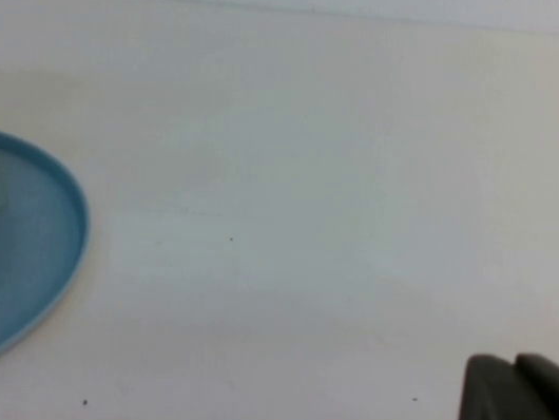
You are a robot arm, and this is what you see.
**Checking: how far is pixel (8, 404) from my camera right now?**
255 mm

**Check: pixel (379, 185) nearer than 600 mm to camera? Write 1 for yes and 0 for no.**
1

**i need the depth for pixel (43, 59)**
465 mm

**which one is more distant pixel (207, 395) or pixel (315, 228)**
pixel (315, 228)

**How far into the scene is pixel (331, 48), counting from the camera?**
533 mm

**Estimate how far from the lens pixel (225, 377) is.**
279 mm

